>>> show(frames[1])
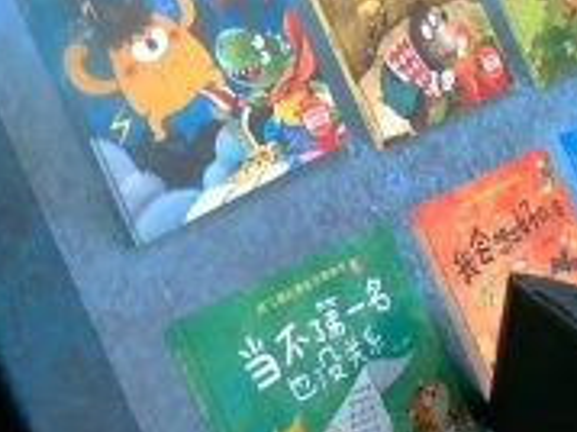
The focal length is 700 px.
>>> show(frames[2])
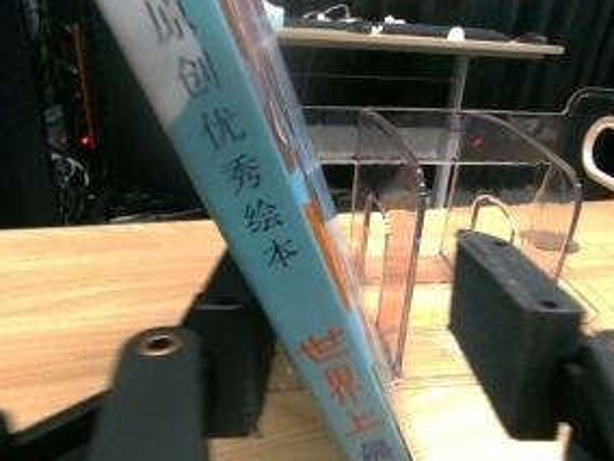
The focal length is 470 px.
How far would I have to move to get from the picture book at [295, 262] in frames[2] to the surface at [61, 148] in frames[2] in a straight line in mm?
Going straight from the picture book at [295, 262] in frames[2] to the surface at [61, 148] in frames[2] covers 1767 millimeters.
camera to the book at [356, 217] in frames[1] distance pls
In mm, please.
The distance from the camera to the book at [356, 217] in frames[1] is 101 millimeters.
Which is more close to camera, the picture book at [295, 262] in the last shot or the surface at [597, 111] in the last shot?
Of the picture book at [295, 262] in the last shot and the surface at [597, 111] in the last shot, the shallower in depth is the picture book at [295, 262] in the last shot.
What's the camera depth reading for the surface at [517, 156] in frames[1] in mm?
The surface at [517, 156] in frames[1] lies at roughly 139 millimeters from the camera.
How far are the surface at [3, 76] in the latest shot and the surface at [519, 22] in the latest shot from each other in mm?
In the real scene, the surface at [3, 76] in the latest shot and the surface at [519, 22] in the latest shot are separated by 1940 millimeters, point to point.
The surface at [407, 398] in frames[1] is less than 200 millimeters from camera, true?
yep
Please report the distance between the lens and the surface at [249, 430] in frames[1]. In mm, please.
Looking through the camera, the surface at [249, 430] in frames[1] is about 81 millimeters away.
